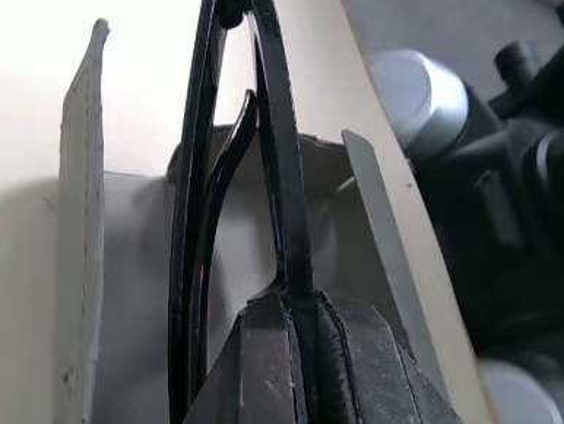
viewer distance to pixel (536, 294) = 356 millimeters.
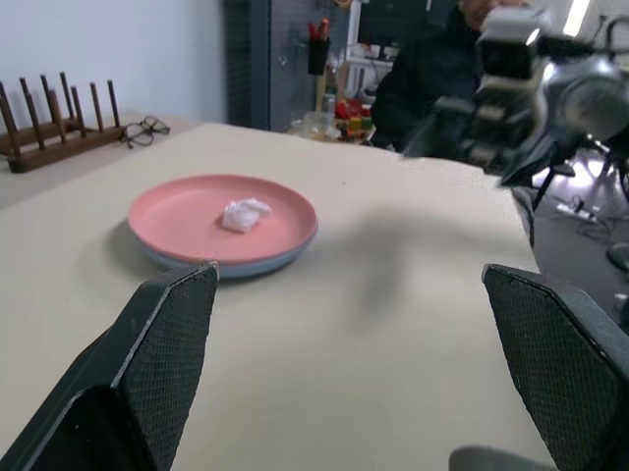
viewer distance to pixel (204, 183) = 452 millimeters.
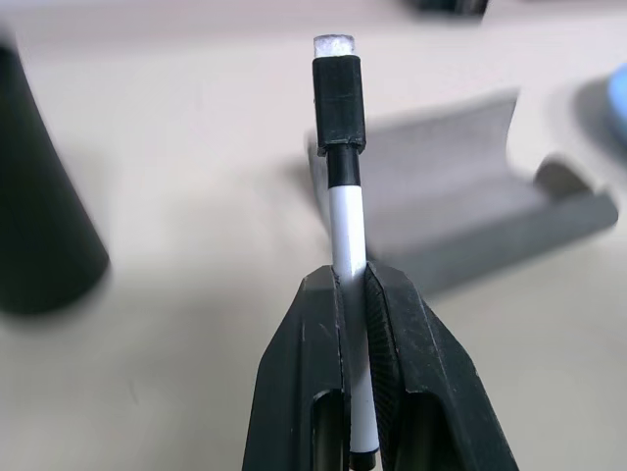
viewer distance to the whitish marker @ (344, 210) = 99 millimeters.
